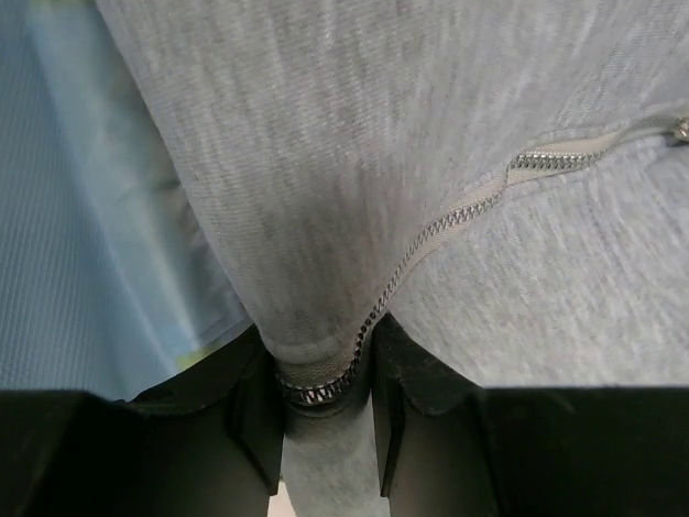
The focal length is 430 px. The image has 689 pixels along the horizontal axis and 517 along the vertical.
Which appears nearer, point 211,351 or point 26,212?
point 26,212

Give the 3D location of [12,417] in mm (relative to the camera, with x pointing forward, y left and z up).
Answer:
(32, 25, -12)

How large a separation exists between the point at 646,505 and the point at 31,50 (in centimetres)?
36.8

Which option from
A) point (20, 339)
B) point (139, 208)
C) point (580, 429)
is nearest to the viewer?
point (580, 429)

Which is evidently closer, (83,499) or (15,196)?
(83,499)

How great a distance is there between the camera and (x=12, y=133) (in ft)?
0.870

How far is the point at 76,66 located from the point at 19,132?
5.6cm

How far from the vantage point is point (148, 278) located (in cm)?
30.1

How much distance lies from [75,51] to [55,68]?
1.7 centimetres

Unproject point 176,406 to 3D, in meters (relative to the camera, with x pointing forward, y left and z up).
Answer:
(0.065, 0.025, -0.022)

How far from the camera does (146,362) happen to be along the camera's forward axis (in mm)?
309

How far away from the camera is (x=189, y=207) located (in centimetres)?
32.6

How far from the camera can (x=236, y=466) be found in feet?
0.223

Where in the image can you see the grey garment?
(321, 215)

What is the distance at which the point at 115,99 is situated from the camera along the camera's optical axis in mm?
293

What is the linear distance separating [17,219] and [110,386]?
121mm

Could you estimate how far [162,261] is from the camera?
0.982 feet

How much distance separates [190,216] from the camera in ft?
1.070
